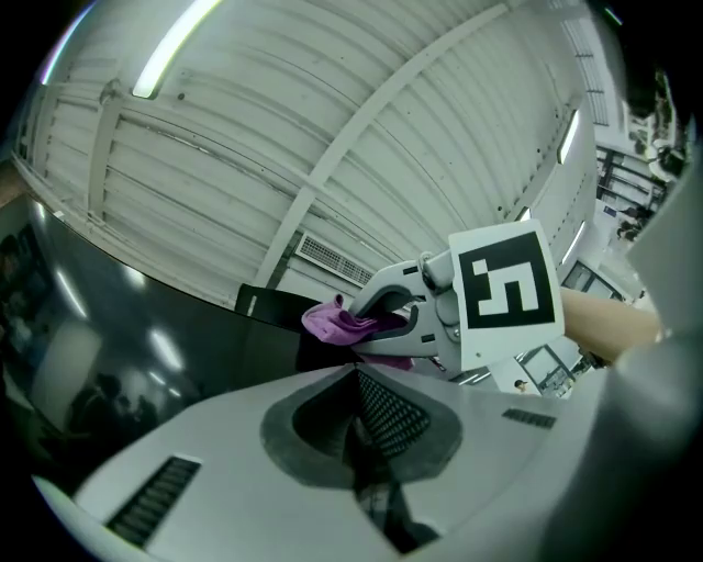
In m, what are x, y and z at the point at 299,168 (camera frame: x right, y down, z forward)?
(-0.359, -0.773, 0.964)

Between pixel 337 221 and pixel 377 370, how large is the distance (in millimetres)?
1246

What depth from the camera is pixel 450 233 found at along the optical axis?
1.49m

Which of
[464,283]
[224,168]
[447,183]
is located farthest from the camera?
[447,183]

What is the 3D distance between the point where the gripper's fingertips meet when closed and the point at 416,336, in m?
0.06

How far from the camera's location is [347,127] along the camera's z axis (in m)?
0.74

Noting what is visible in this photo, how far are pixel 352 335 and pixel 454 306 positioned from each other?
97mm

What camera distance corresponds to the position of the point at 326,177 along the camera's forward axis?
86.6 centimetres

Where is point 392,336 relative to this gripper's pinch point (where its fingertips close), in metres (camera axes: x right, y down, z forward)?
(0.030, -0.002, 0.043)

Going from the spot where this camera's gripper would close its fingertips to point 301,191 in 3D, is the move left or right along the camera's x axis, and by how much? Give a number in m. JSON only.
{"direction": "left", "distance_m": 0.300}

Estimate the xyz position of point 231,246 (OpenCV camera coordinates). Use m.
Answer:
(-0.962, -0.288, 1.132)

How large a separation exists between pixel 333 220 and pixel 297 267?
0.46m

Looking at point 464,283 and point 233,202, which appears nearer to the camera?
point 464,283

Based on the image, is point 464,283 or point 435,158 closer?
point 464,283

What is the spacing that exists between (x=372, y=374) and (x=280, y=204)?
1.27m

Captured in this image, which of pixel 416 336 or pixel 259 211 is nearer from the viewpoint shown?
pixel 416 336

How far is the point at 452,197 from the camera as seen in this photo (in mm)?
1269

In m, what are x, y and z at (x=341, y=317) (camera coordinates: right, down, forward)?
(-0.012, 0.035, 0.164)

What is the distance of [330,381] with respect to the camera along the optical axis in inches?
3.36

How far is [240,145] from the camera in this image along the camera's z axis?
76.8 centimetres

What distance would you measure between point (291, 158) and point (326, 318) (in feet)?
3.96

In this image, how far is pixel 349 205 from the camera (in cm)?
117.2

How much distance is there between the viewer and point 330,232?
1.26 meters

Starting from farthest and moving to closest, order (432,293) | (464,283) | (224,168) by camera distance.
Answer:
1. (224,168)
2. (432,293)
3. (464,283)

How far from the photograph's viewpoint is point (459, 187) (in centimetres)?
122.5

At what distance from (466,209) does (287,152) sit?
5.312 feet

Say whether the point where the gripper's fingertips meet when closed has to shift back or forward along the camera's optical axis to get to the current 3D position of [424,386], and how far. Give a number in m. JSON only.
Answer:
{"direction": "back", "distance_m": 0.035}
